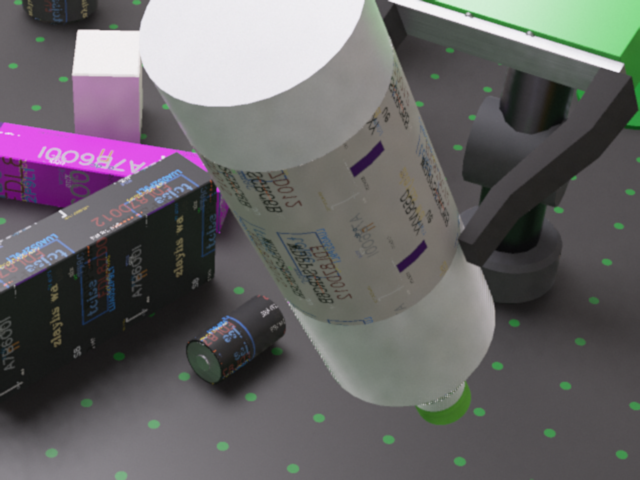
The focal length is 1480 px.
**Which one is more distant from the lens: the battery at [235, 339] or the block at [108, 85]? Answer in a sentence.**
In this photo, of the battery at [235, 339] and the block at [108, 85], the more distant one is the block.

**How far does pixel [418, 435] lie from the point of view of this shot? Answer in a sentence.**
Pixel [418, 435] appears at a camera distance of 0.930 m.

**How far off is the bottle at [331, 186] from whoever took this picture? Answer in a sentence.**
The z-distance from the camera to the bottle at [331, 186] is 0.563 m.

**Is the gap between the camera and pixel [193, 168] smaller than 2 m? True or false?**
true

